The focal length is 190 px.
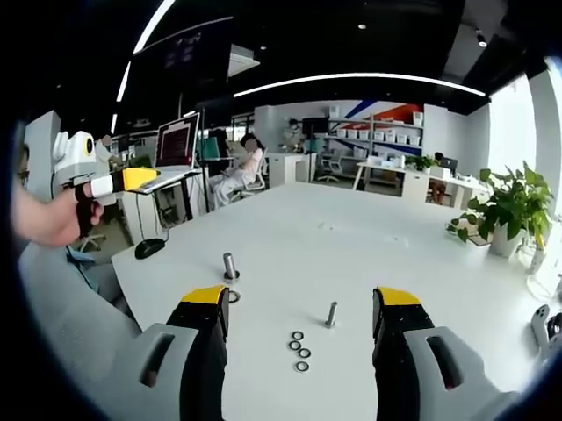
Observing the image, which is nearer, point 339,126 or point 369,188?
point 369,188

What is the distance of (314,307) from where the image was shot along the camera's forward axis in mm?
292

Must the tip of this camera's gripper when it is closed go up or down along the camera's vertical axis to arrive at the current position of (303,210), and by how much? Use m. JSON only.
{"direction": "up", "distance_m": 0.053}

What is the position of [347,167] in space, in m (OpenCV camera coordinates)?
(1.509, -1.193, 5.137)

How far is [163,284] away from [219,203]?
214.2 cm

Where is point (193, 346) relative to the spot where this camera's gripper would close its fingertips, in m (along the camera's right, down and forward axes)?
(-0.049, -0.004, -0.079)

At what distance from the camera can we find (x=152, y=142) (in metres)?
3.702

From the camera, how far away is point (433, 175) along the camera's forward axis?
2.279 m

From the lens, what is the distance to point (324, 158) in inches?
212.51

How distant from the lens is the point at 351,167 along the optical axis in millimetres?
5064

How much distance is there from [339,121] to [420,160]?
3314mm

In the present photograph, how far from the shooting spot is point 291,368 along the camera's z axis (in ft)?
0.590

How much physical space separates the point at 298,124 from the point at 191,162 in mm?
5101

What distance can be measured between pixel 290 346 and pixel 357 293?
0.169 metres

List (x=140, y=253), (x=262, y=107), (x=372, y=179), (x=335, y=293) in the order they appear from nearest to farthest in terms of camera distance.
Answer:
(x=335, y=293) → (x=140, y=253) → (x=372, y=179) → (x=262, y=107)

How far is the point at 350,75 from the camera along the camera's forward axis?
2.982 metres

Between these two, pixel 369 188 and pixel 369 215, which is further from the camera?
pixel 369 188

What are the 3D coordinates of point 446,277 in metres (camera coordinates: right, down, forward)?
(0.371, 0.167, 0.320)

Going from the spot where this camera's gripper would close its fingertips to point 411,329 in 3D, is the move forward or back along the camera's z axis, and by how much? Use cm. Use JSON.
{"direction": "back", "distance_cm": 7.3}

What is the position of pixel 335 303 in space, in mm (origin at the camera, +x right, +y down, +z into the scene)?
(57, 134, 235)

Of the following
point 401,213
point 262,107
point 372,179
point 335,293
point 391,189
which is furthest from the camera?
point 262,107

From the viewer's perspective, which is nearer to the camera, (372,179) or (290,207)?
(290,207)

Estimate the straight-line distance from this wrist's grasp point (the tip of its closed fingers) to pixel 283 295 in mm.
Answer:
223

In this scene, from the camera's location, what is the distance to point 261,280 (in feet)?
1.175

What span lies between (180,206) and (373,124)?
502.9 cm

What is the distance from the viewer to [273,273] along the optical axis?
0.382 metres

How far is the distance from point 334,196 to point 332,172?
4.429 m
